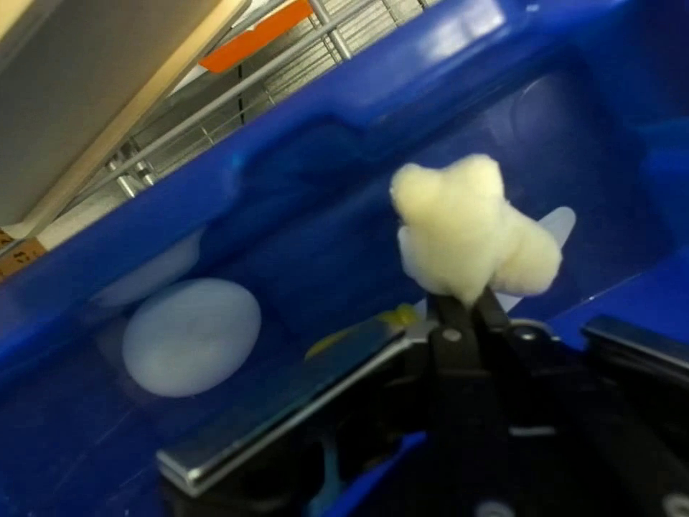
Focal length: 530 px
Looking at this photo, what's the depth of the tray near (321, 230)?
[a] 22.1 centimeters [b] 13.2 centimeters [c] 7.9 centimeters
[a] 22.1 centimeters
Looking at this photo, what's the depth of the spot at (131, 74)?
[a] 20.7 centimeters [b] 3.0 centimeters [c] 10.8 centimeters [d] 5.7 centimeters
[a] 20.7 centimeters
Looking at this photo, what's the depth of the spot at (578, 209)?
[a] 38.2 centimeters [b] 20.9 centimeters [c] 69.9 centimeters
[b] 20.9 centimeters
